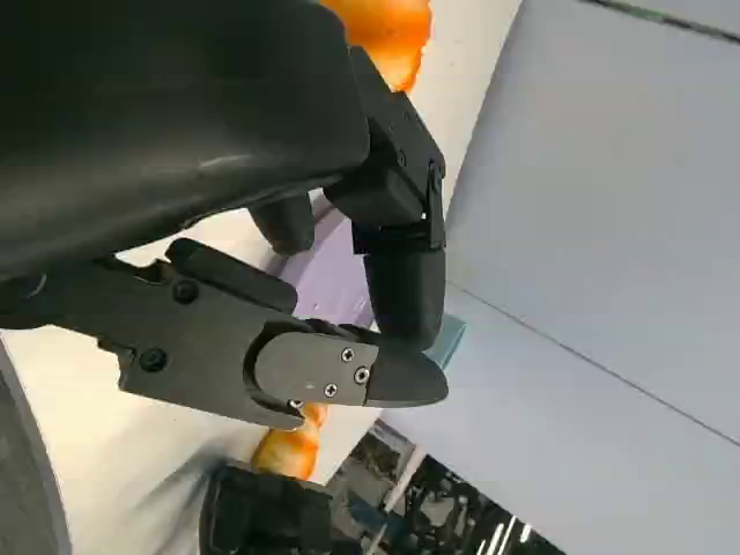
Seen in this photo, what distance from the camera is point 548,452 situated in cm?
70.5

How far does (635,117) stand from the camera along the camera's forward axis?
0.472 m

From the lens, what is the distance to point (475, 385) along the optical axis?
734 mm

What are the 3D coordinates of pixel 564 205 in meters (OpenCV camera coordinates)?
(0.227, -0.090, 0.547)

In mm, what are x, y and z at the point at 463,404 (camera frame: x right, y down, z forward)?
(146, 210, 765)

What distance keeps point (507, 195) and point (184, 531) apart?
1.646ft

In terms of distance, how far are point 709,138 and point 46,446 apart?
0.581m

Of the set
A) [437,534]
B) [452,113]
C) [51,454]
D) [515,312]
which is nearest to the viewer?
[51,454]

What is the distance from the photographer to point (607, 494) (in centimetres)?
67.3

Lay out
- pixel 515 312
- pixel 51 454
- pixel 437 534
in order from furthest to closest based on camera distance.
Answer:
pixel 437 534 → pixel 515 312 → pixel 51 454

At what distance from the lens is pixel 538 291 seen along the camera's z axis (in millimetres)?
612

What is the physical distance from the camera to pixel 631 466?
25.03 inches

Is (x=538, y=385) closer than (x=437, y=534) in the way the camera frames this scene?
Yes

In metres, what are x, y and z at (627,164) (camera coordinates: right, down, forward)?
(0.274, -0.126, 0.494)

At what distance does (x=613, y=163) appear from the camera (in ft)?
1.644

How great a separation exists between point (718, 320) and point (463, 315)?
316 millimetres

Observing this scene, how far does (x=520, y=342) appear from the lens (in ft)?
2.160

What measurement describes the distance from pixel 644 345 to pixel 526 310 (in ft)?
0.489

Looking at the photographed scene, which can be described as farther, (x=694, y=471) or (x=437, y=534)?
(x=437, y=534)

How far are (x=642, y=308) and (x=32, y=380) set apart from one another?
1.930 ft

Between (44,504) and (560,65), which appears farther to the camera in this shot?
(560,65)

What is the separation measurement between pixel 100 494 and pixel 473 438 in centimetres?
63.4

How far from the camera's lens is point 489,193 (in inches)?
23.22
